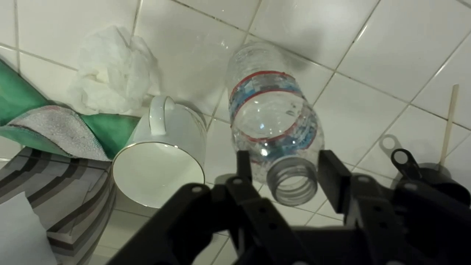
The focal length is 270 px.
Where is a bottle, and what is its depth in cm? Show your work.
Location: (275, 123)
Edge pixels: (234, 146), (309, 104)
Span in pixels = sqrt((309 - 234)^2 + (146 - 104)^2) = 86 px
Real span: about 5.9 cm
Depth = focal length * real span / span in pixels = 270 * 5.9 / 86 = 18.5 cm
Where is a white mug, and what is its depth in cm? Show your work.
Location: (159, 162)
Edge pixels: (138, 202), (196, 113)
Span in pixels = sqrt((196 - 138)^2 + (202 - 113)^2) = 106 px
Real span: about 11.4 cm
Depth = focal length * real span / span in pixels = 270 * 11.4 / 106 = 29.0 cm
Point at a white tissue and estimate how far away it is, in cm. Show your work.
Location: (116, 76)
Edge pixels: (112, 26), (114, 113)
Span in pixels = sqrt((114 - 112)^2 + (113 - 26)^2) = 87 px
Real span: about 9.3 cm
Depth = focal length * real span / span in pixels = 270 * 9.3 / 87 = 28.9 cm
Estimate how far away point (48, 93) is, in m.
0.32
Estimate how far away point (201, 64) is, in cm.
30.6
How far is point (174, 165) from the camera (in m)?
0.29
